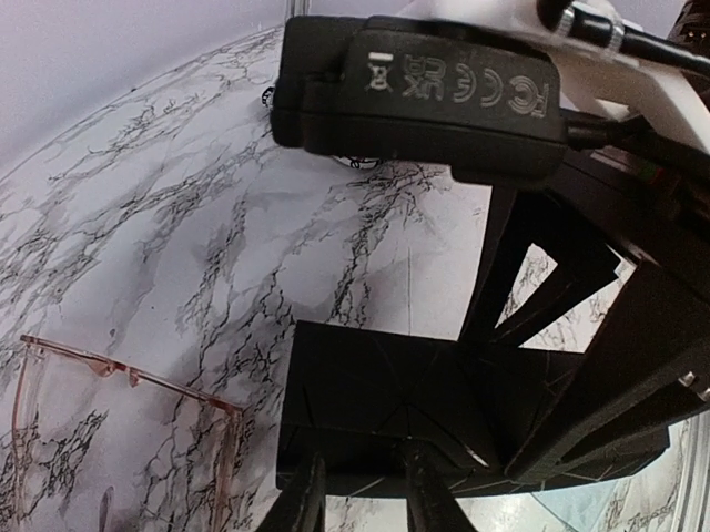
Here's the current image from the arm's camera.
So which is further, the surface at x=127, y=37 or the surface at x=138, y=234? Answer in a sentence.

The surface at x=127, y=37 is farther.

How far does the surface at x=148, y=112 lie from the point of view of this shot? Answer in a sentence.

It's roughly 35.7 cm from the lens.

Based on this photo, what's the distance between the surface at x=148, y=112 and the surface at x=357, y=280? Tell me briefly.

Straight line: 32.4 cm.

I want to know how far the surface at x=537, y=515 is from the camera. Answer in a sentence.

I'd say 17.9 cm.

